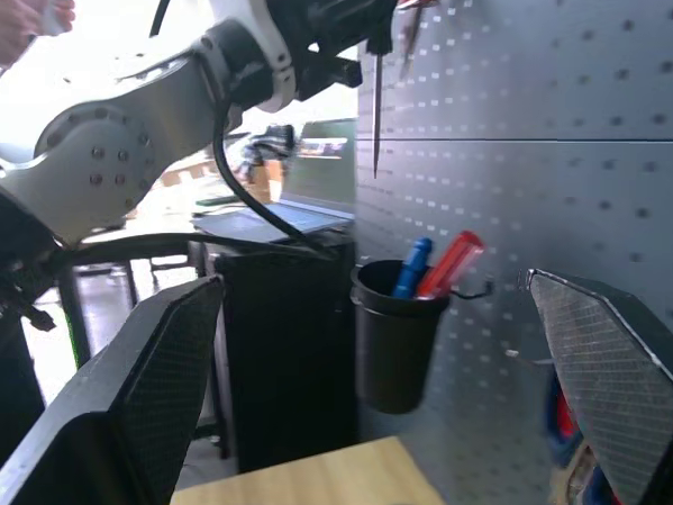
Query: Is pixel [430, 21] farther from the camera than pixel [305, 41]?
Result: Yep.
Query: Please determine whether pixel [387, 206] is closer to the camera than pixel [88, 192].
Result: Nope.
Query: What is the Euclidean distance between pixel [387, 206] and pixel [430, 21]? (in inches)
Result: 8.6 inches.
